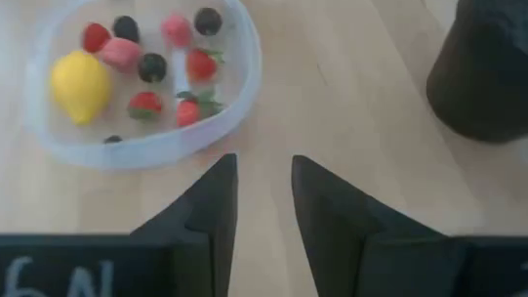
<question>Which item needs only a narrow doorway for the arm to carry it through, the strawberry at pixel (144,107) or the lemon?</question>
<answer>the strawberry</answer>
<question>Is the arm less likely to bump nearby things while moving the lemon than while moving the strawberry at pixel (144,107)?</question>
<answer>no</answer>
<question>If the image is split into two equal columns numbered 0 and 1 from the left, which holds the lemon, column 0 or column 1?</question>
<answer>column 0</answer>
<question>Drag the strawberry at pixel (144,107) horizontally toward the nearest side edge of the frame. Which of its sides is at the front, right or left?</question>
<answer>left</answer>
